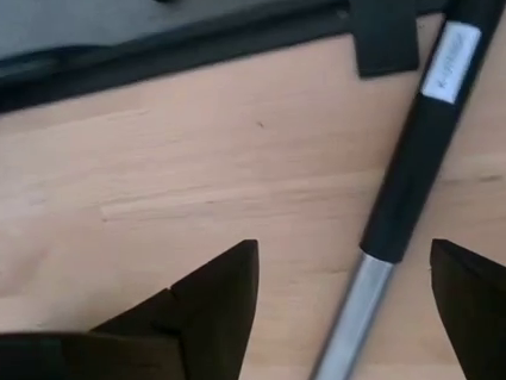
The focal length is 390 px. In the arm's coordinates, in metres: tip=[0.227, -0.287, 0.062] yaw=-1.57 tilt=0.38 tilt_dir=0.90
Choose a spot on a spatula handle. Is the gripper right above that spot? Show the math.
Spatula handle: at (410, 178)
Going straight down, the gripper lands at: (375, 224)
Offset right in the picture: about 0.013 m
Offset up in the picture: about 0.019 m
Picture right, in the arm's axes = (cos(yaw), sin(yaw)) = (cos(-1.57), sin(-1.57)) = (0.001, -1.000)
Picture up, in the arm's axes = (-sin(yaw), cos(yaw)) = (1.000, 0.001)
Move = offset right * picture right + offset up * picture up = 0.013 * (0.001, -1.000) + 0.019 * (1.000, 0.001) = (0.019, -0.013) m
New position = tip + move = (0.227, -0.287) + (0.019, -0.013) = (0.246, -0.300) m
Length of the move = sqrt(0.019^2 + (-0.013)^2) = 0.023 m
Lined up (within 0.02 m)? 0.023 >= 0.02, so no
